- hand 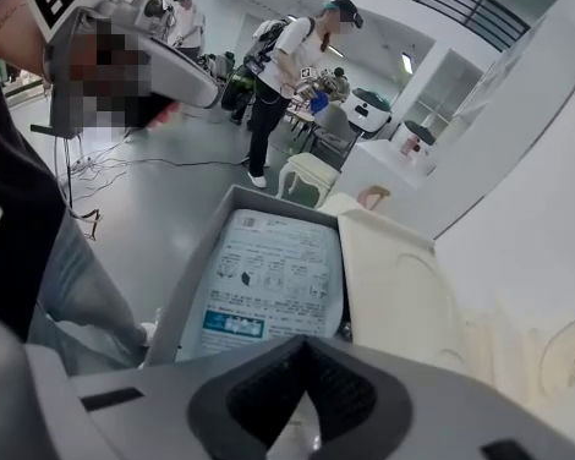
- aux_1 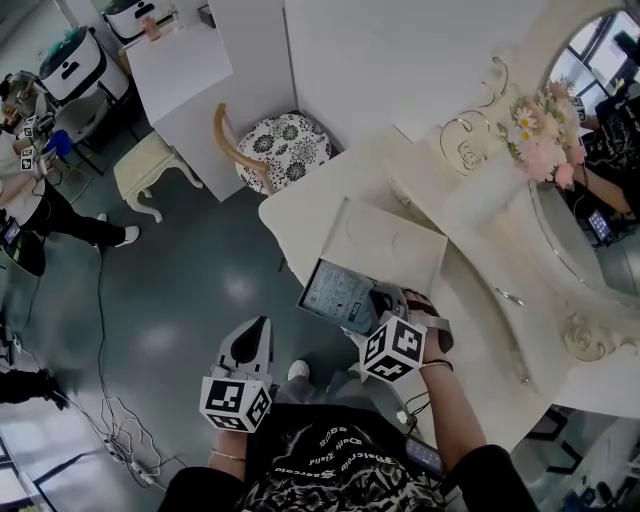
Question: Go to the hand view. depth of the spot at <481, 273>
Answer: about 338 millimetres

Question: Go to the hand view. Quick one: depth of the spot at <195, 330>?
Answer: about 109 millimetres

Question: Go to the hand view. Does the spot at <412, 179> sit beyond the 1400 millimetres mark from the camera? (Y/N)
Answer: N

